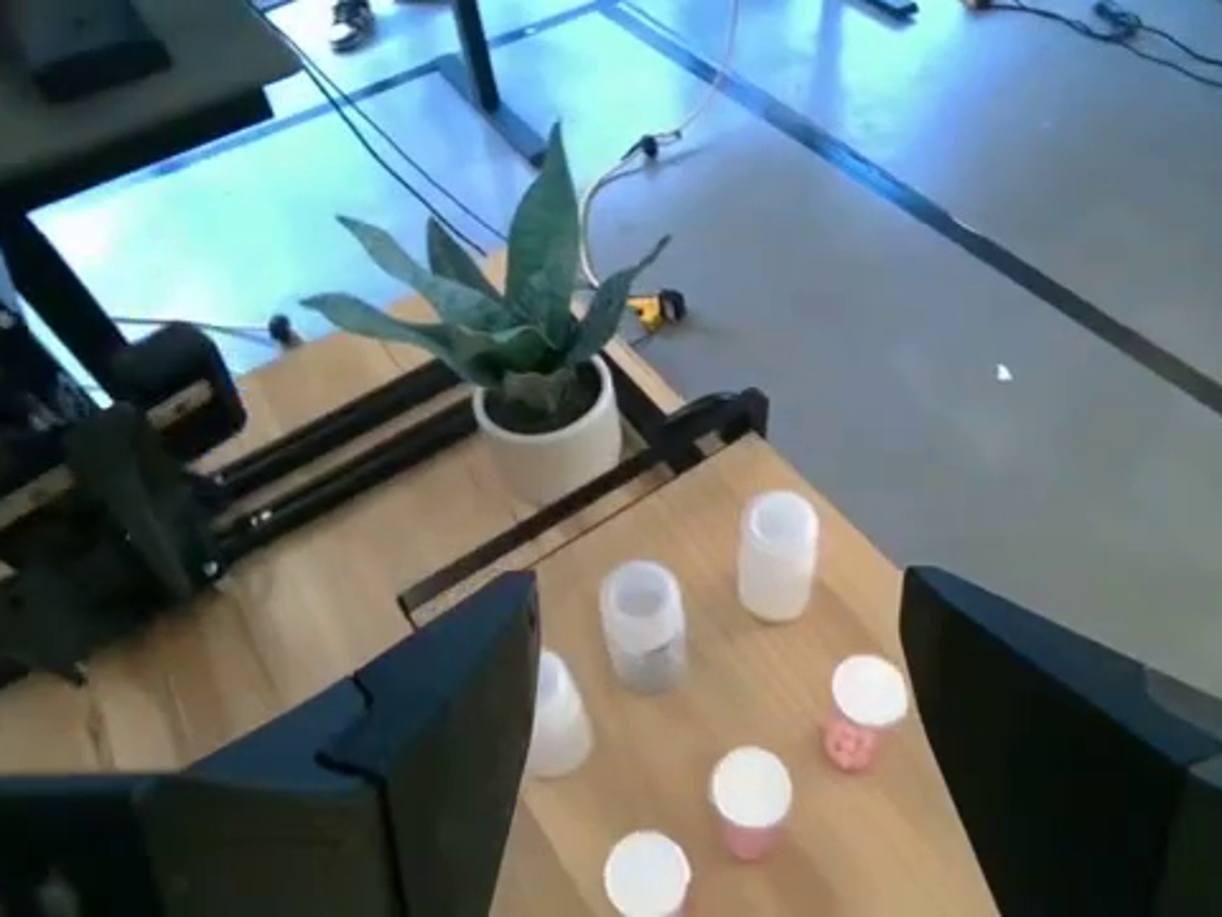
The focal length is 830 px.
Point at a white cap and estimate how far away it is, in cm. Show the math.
Position in the image: (647, 864)
Edge pixels: (604, 873), (688, 873)
Span in pixels = 688 - 604 = 84 px
Actual span ≈ 2.7 cm
Distance from the camera = focal length * actual span / span in pixels = 830 * 2.7 / 84 = 26.7 cm
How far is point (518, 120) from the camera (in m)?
2.567
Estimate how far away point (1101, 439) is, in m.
1.653
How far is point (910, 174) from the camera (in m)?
2.237
